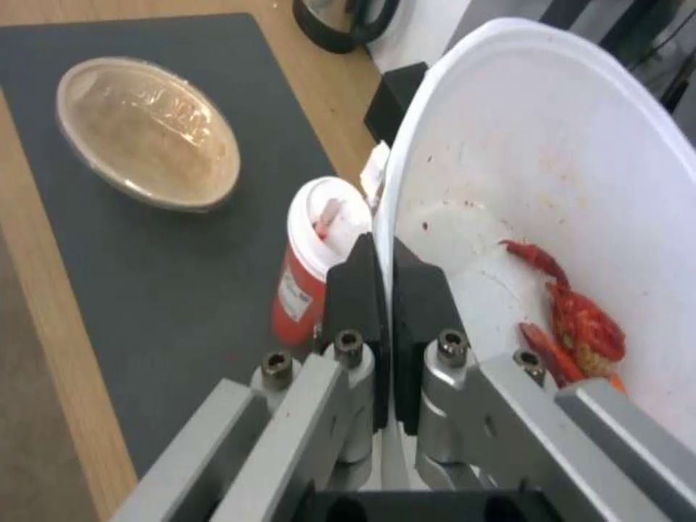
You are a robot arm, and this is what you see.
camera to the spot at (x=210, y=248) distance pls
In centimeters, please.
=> approximately 48.1 centimeters
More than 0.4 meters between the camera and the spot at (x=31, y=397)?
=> yes
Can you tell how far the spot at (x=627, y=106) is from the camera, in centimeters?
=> approximately 17.5 centimeters
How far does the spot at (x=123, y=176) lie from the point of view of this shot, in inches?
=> approximately 15.6 inches
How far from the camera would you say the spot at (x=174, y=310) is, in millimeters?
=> approximately 432 millimeters
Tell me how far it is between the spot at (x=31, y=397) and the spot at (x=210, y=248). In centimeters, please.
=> approximately 87.6 centimeters
